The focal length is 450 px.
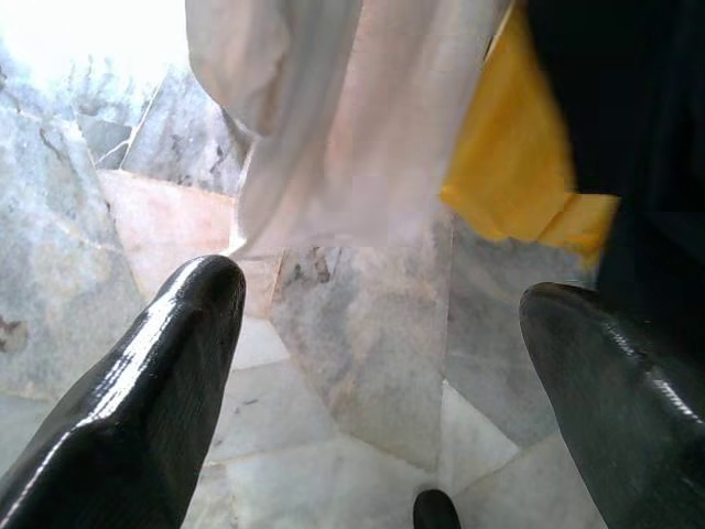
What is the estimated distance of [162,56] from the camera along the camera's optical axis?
925 millimetres

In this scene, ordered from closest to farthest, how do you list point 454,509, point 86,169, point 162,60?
point 454,509, point 86,169, point 162,60

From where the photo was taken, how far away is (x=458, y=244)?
0.894m

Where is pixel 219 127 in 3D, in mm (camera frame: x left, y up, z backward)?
(273, 272, -883)

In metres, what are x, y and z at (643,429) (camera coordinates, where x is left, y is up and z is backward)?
(-0.041, -0.023, -0.063)

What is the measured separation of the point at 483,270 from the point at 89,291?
70.0 cm

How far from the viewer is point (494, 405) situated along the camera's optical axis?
781 mm

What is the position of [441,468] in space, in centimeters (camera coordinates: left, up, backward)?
(-13.5, -33.1, -72.0)

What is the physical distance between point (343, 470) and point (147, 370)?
0.696m

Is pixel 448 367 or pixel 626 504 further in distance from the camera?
pixel 448 367

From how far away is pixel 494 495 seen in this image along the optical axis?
0.724 m

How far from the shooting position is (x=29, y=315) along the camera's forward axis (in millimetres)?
683

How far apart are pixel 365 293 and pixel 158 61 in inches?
25.50

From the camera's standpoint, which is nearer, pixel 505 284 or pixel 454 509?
pixel 454 509

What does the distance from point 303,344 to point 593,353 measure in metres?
0.697

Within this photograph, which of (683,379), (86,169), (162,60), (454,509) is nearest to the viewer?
(683,379)

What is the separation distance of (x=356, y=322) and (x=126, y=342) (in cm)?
72.3

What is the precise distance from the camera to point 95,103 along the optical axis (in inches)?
33.43

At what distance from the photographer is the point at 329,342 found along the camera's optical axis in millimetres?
759

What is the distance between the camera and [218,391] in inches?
3.43

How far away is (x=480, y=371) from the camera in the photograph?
79.9 cm

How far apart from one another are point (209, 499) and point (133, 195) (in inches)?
20.48
